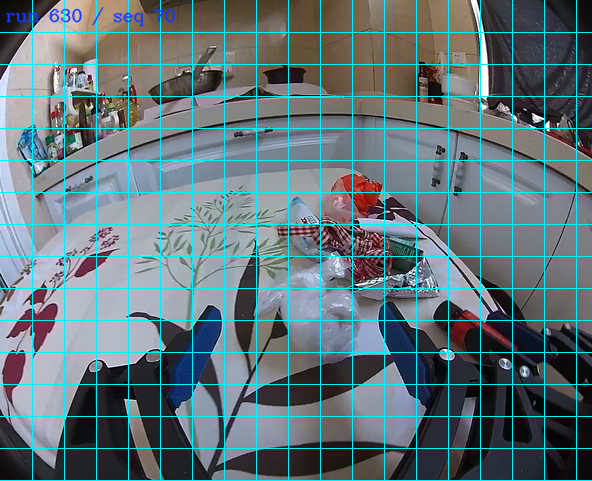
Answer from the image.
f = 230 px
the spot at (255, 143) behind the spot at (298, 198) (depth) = 40.5 cm.
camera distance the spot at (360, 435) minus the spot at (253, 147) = -59.0 cm.
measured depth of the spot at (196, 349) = 8.2 cm.
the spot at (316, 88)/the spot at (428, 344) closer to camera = The spot at (428, 344).
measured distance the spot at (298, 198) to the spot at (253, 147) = 49.6 cm.
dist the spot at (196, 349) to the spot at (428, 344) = 9.6 cm.
